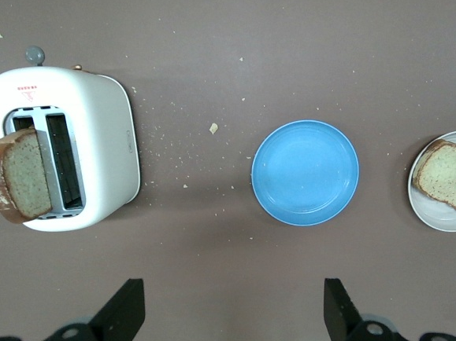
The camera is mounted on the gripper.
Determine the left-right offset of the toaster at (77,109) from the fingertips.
22.1cm left.

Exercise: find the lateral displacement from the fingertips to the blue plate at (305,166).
10.5cm right.

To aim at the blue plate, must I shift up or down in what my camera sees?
Up.

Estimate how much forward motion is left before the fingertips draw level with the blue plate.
41.9cm.

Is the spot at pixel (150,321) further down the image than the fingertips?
Yes.

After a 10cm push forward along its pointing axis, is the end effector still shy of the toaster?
Yes.

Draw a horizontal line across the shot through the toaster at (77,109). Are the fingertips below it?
Yes.

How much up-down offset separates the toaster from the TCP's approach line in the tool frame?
12.1cm up.

